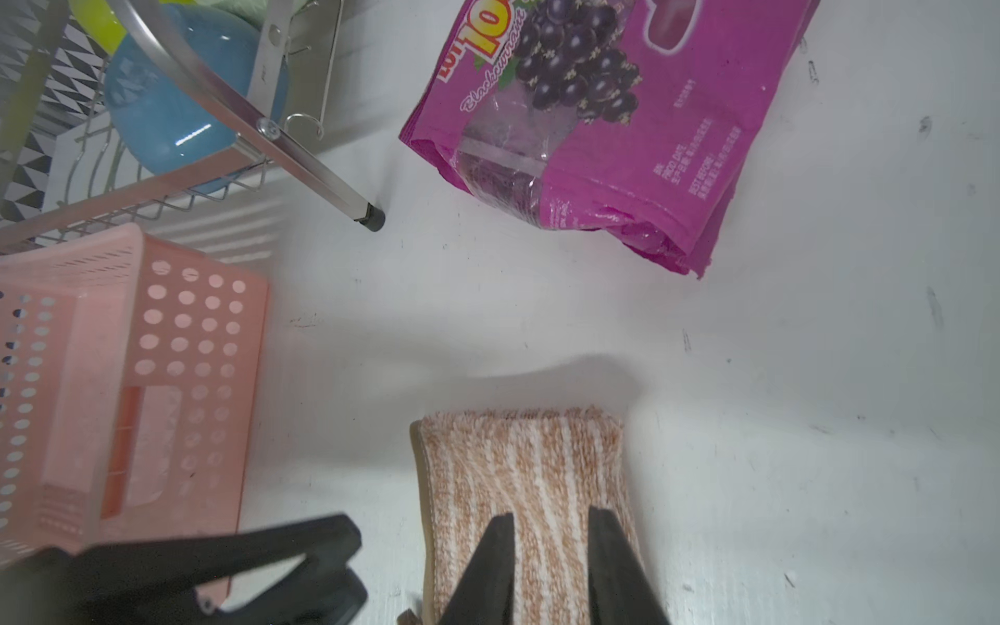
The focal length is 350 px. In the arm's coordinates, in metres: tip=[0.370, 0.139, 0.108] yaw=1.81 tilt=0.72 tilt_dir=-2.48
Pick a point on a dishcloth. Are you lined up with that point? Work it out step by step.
Dishcloth: pixel (529, 463)
Going straight down, the gripper lands at: (589, 463)
Error right in the image ≈ -0.032 m
Error up in the image ≈ -0.002 m
Image right, in the arm's axes = (cos(yaw), sin(yaw)) = (cos(1.81), sin(1.81)) = (-0.237, 0.972)
Image up, in the arm's axes = (-sin(yaw), cos(yaw)) = (-0.972, -0.237)
Move = error right × image right + error up × image up = -0.032 × (-0.237, 0.972) + (-0.002) × (-0.972, -0.237) = (0.010, -0.031) m
Target = tip + move = (0.370, 0.139) + (0.010, -0.031) = (0.380, 0.108) m
Distance to move = √(0.010² + (-0.031)²) = 0.033 m
Lined up (within 0.02 m)? 0.033 ≥ 0.02, so no
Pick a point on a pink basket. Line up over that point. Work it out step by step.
Pink basket: pixel (133, 326)
Going straight down, the gripper lands at: (589, 463)
Error right in the image ≈ -0.248 m
Error up in the image ≈ 0.066 m
Image right, in the arm's axes = (cos(yaw), sin(yaw)) = (cos(1.81), sin(1.81)) = (-0.237, 0.972)
Image up, in the arm's axes = (-sin(yaw), cos(yaw)) = (-0.972, -0.237)
Move = error right × image right + error up × image up = -0.248 × (-0.237, 0.972) + 0.066 × (-0.972, -0.237) = (-0.005, -0.257) m
Target = tip + move = (0.370, 0.139) + (-0.005, -0.257) = (0.365, -0.118) m
Distance to move = √((-0.005)² + (-0.257)²) = 0.257 m
Already lined up (within 0.02 m)? 0.257 ≥ 0.02, so no
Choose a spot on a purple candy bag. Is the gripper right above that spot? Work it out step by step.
Purple candy bag: pixel (591, 109)
Going straight down, the gripper lands at: (589, 463)
Error right in the image ≈ 0.013 m
Error up in the image ≈ 0.145 m
Image right, in the arm's axes = (cos(yaw), sin(yaw)) = (cos(1.81), sin(1.81)) = (-0.237, 0.972)
Image up, in the arm's axes = (-sin(yaw), cos(yaw)) = (-0.972, -0.237)
Move = error right × image right + error up × image up = 0.013 × (-0.237, 0.972) + 0.145 × (-0.972, -0.237) = (-0.144, -0.022) m
Target = tip + move = (0.370, 0.139) + (-0.144, -0.022) = (0.226, 0.117) m
Distance to move = √((-0.144)² + (-0.022)²) = 0.146 m
Lined up (within 0.02 m)? 0.146 ≥ 0.02, so no
